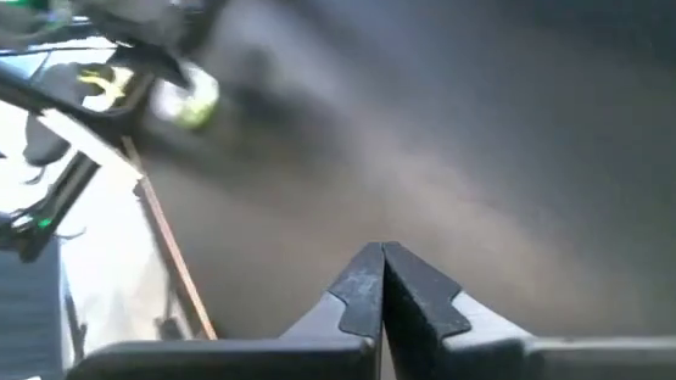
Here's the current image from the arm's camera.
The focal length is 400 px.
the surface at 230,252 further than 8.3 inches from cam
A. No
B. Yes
B
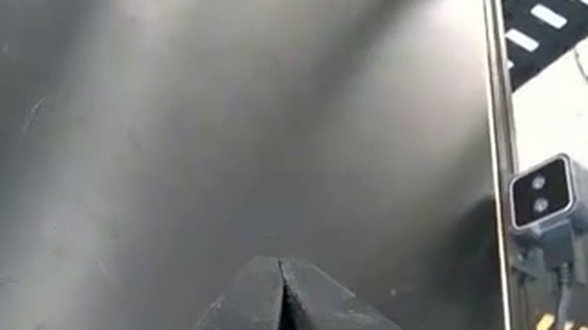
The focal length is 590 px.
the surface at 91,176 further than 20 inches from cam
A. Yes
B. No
B
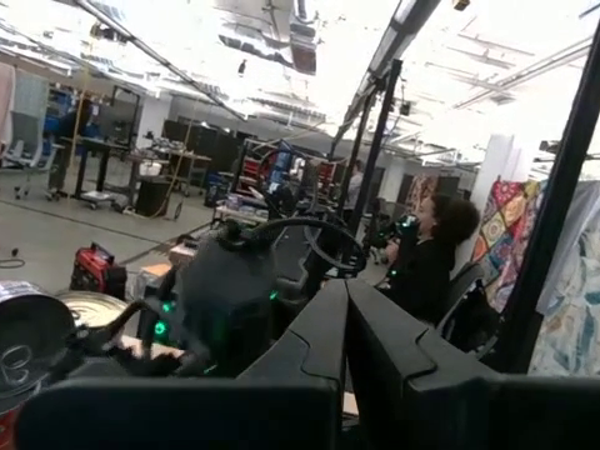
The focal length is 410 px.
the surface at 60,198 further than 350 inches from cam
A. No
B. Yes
A
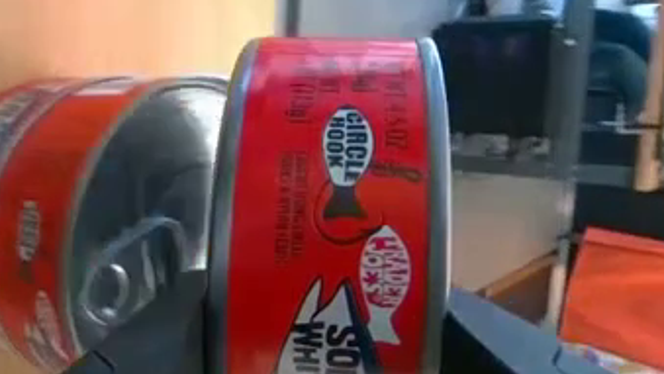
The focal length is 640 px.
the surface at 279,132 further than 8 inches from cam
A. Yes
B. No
B
